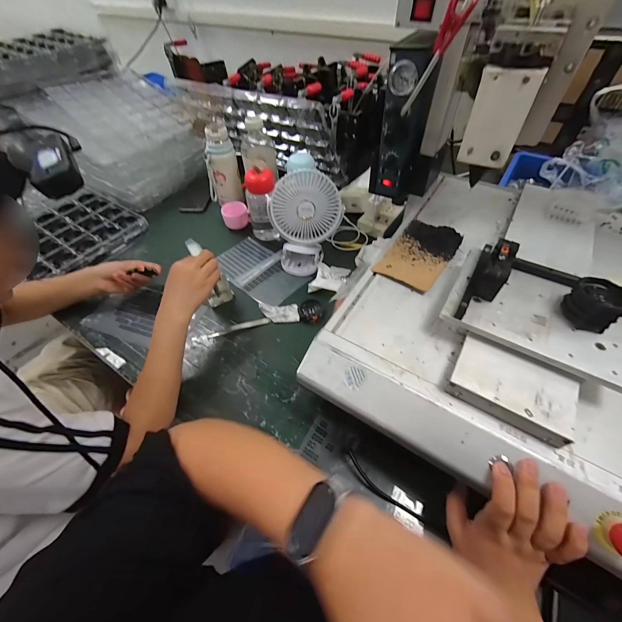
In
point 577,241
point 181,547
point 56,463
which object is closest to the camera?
point 181,547

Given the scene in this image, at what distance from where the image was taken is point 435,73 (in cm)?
46.1

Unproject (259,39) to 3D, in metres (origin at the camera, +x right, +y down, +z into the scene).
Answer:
(-0.246, -1.298, 1.376)

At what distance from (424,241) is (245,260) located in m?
0.411

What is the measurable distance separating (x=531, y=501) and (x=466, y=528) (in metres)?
0.083

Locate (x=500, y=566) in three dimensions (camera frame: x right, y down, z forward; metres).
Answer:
(0.189, 0.255, 0.288)

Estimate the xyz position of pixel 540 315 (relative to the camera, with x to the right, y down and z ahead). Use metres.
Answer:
(0.284, 0.005, 0.357)

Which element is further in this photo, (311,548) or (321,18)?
(321,18)

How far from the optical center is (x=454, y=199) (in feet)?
1.950

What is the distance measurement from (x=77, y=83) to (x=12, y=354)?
1543 mm

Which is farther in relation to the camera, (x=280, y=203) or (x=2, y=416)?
(x=280, y=203)

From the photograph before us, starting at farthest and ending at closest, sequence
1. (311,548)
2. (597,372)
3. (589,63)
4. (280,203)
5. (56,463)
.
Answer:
(589,63) → (280,203) → (56,463) → (597,372) → (311,548)

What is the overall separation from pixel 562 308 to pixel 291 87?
102.8 centimetres

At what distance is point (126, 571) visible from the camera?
0.735ft

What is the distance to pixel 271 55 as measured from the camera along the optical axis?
1.413m

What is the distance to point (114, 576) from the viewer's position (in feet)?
0.715

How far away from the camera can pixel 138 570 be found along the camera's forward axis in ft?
0.753

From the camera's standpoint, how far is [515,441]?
303mm

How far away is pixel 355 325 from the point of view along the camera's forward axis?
1.329 feet

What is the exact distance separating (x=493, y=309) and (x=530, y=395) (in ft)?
0.352

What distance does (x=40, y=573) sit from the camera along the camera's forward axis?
7.46 inches

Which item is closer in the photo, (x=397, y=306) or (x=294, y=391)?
(x=397, y=306)

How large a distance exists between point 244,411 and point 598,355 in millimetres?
475
